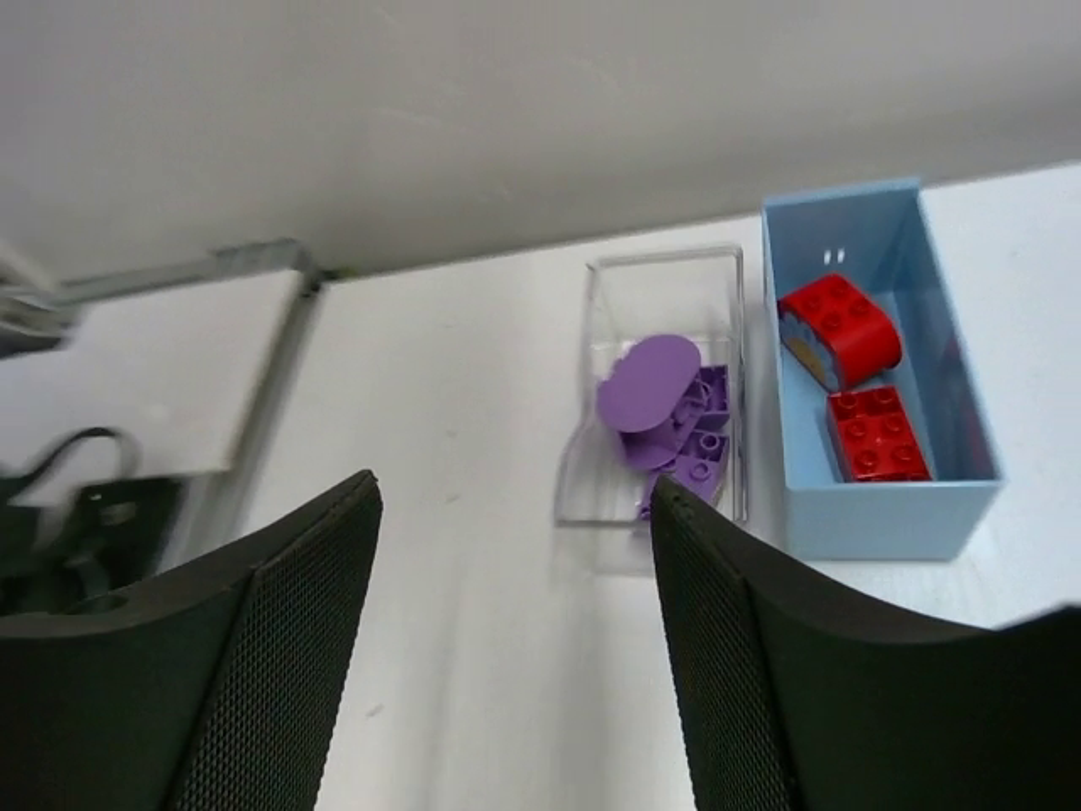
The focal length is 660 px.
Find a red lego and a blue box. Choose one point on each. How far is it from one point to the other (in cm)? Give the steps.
Red lego: at (875, 446), depth ≈ 30.2 cm
Blue box: at (865, 235), depth ≈ 34.4 cm
Gap across the image ≈ 11.0 cm
Depth gap = 34.4 − 30.2 = 4.2 cm
Distance = √(gap across the image² + depth gap²) = √(11.0² + 4.2²) = 11.8 cm
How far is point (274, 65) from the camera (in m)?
0.44
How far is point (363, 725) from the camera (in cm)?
32.1
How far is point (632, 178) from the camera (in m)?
0.49
